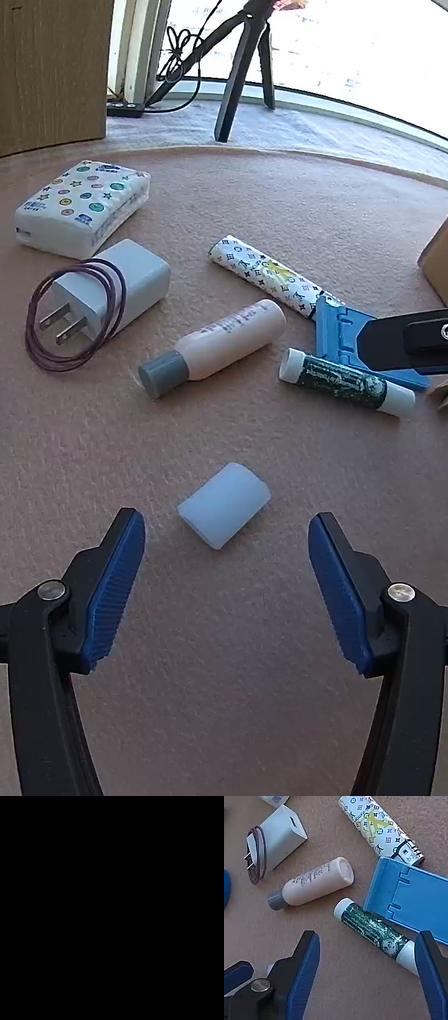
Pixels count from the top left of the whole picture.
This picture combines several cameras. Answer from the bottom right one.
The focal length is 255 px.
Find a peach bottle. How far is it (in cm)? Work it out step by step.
Location: (315, 884)
Opposite edges: (304, 873), (315, 899)
Size in pixels = √((315 − 304)² + (899 − 873)²) = 28 px
Actual size ≈ 2.0 cm
Depth = focal length × actual size ÷ size in pixels = 255 × 2.0 ÷ 28 = 18.2 cm
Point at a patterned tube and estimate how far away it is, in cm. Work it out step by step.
Location: (379, 827)
Opposite edges: (367, 842), (392, 819)
Size in pixels = √((392 − 367)² + (842 − 819)²) = 34 px
Actual size ≈ 2.3 cm
Depth = focal length × actual size ÷ size in pixels = 255 × 2.3 ÷ 34 = 17.2 cm
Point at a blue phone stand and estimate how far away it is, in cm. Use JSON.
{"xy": [431, 905], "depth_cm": 14.4}
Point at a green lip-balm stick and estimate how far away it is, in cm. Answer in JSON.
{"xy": [381, 935], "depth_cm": 14.6}
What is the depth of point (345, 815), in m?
0.196
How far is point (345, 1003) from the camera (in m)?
0.159
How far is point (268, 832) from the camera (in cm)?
19.7
